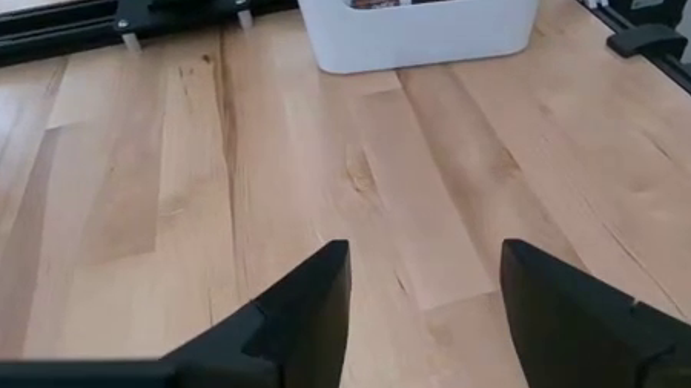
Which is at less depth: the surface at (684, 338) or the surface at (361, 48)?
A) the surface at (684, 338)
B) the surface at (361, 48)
A) the surface at (684, 338)
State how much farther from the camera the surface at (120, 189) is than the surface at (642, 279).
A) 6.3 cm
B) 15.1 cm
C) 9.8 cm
C) 9.8 cm
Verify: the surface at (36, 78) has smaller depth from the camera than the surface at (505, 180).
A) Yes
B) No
B) No
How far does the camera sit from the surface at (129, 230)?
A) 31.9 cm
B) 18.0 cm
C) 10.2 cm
A) 31.9 cm
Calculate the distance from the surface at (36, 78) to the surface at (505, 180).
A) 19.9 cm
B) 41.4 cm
B) 41.4 cm
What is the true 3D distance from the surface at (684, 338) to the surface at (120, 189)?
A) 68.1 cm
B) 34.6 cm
B) 34.6 cm
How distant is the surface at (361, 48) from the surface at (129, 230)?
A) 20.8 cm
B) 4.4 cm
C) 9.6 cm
A) 20.8 cm
